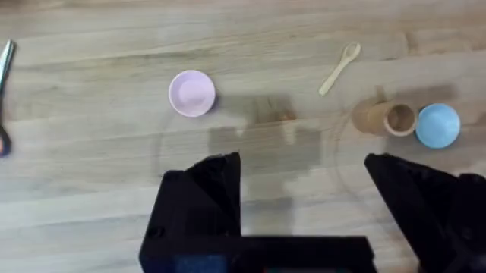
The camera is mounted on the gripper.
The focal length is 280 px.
A grasp on the pink plate requires a jaw opening of about 80 millimetres.
The wooden spoon appears at a camera distance of 487 millimetres.
The z-distance from the camera to the pink plate is 475 millimetres.
